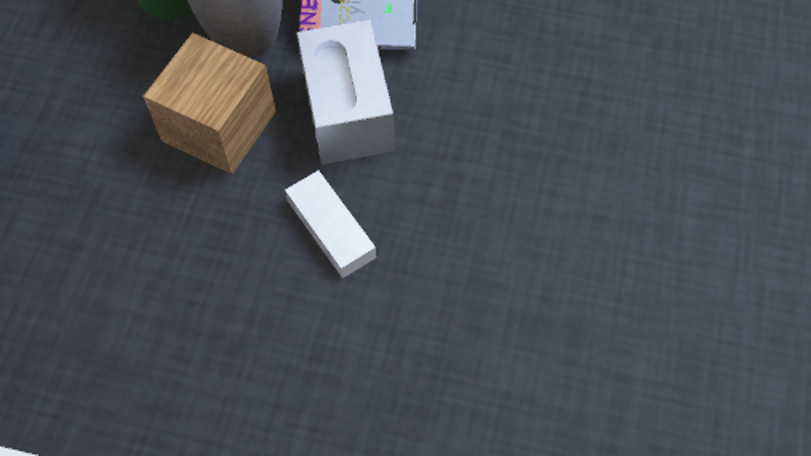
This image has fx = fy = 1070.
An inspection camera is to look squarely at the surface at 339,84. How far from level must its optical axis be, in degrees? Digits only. 90
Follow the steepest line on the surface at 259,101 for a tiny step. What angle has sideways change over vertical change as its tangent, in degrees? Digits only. 0
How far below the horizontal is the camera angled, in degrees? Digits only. 64
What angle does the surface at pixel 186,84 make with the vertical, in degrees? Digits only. 90
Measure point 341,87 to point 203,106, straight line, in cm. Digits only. 7
